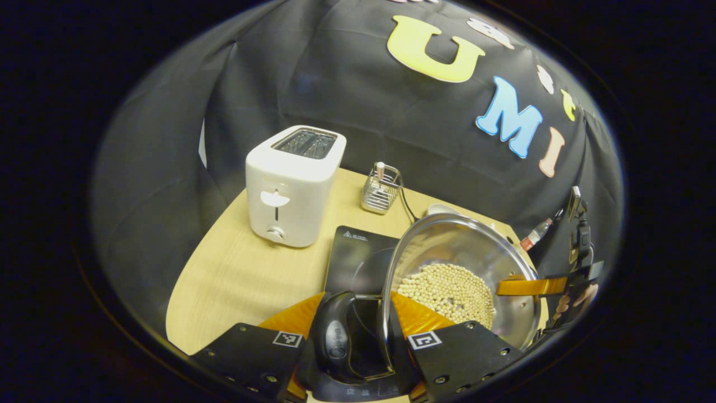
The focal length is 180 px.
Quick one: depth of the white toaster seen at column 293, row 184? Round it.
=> About 0.21 m.
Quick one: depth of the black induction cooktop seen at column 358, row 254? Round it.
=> About 0.27 m.
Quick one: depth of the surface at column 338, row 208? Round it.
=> About 0.43 m.
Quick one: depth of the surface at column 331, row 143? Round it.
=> About 0.32 m.
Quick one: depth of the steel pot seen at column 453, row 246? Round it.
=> About 0.23 m.
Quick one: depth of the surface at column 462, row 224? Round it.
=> About 0.22 m.
